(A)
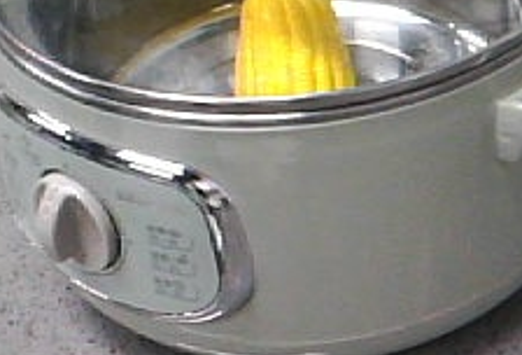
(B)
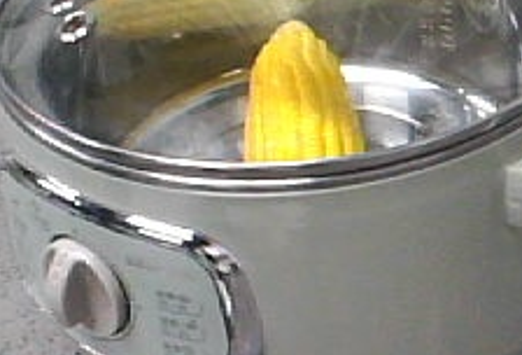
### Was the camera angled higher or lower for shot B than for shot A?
higher

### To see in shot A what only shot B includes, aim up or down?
up

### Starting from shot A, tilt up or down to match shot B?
up

